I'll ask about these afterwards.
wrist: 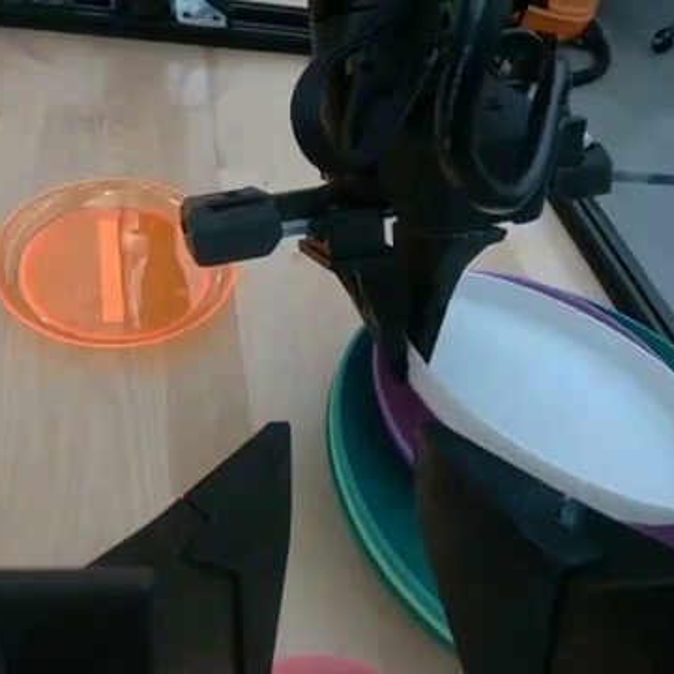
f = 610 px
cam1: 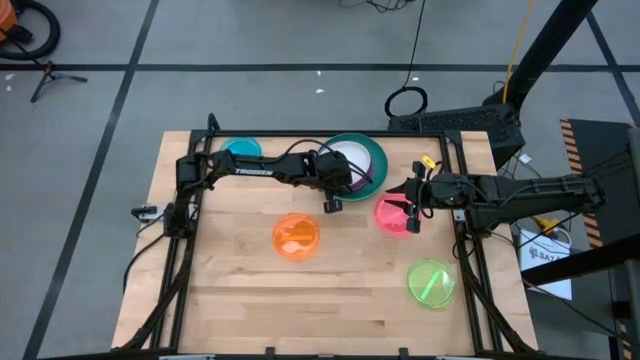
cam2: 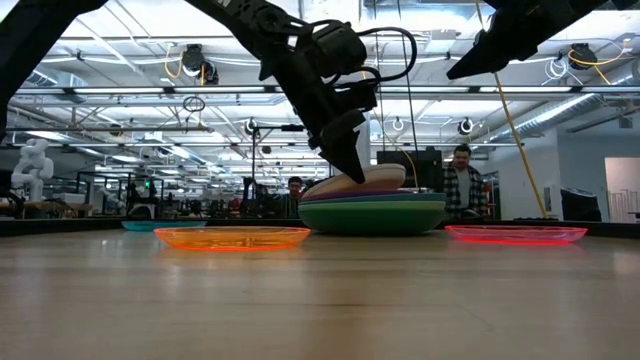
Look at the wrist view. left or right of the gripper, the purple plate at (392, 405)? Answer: Right.
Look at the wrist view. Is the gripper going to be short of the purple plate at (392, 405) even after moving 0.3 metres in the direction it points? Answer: No.
